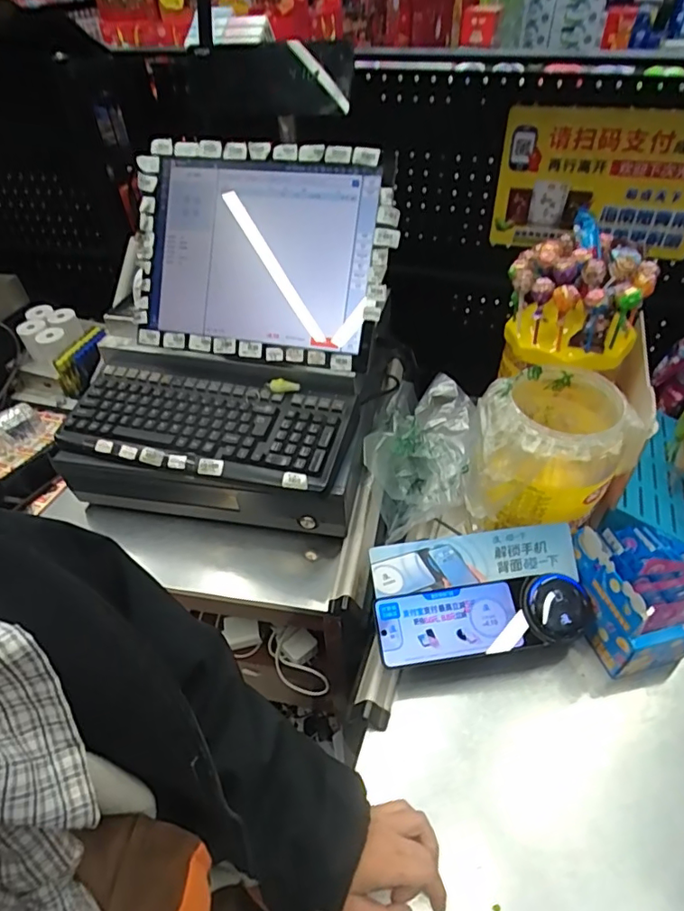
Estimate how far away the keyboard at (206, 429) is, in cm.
70.5
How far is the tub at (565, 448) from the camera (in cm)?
60.3
